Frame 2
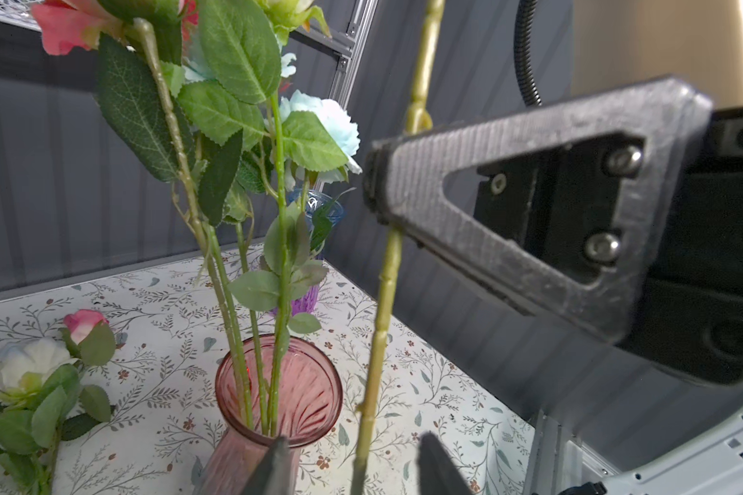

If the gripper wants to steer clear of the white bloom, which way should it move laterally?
Right

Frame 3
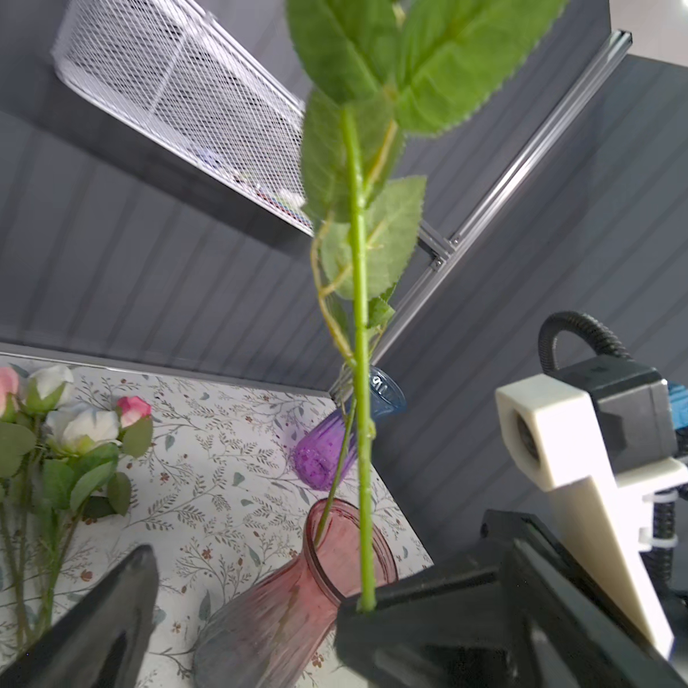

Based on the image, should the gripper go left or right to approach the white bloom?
Left

